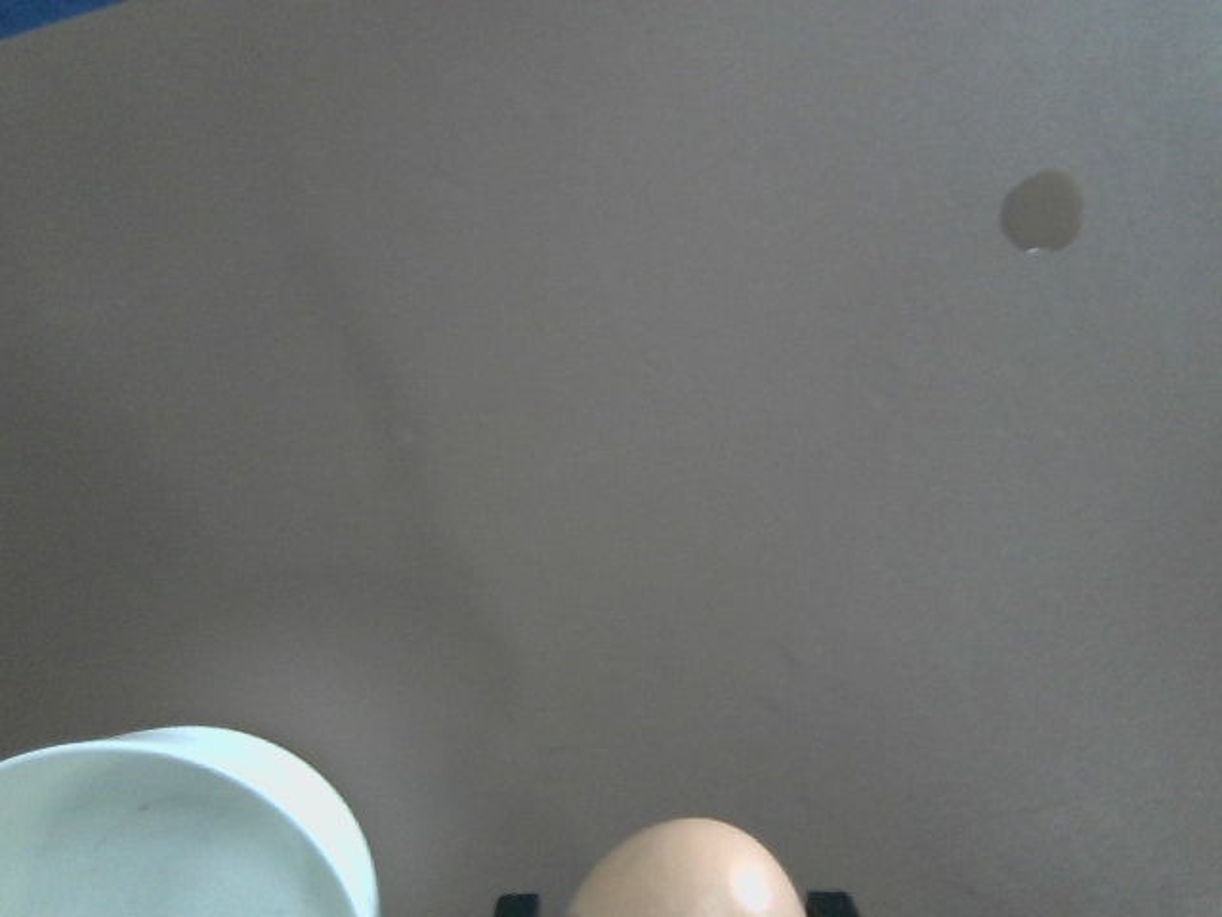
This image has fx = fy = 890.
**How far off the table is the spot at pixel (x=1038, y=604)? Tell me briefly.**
The spot at pixel (x=1038, y=604) is 0.0 cm above the table.

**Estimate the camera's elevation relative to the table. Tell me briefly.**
The lens's height over the table is 24.5 cm.

